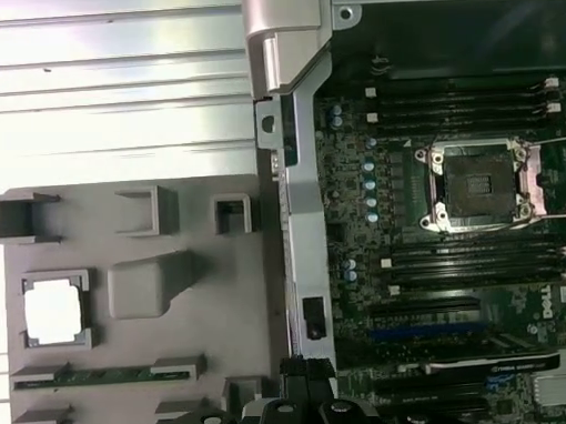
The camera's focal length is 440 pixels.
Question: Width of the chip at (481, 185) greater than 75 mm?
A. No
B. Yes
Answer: A

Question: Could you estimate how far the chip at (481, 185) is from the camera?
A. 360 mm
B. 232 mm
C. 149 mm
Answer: A

